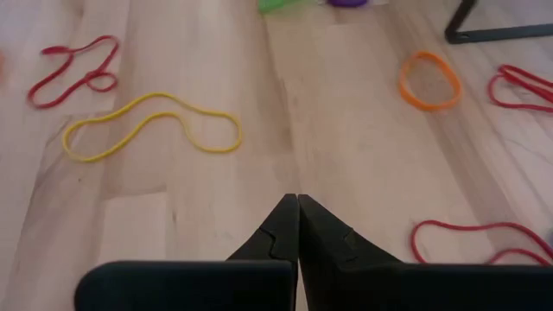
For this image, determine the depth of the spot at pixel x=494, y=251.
around 17.4 cm
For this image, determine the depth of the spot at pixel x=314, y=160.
around 20.4 cm
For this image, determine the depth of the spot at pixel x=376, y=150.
around 20.9 cm
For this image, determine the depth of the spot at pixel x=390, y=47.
around 26.4 cm
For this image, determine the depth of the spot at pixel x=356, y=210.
around 18.6 cm
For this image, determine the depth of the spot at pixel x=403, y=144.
around 21.2 cm
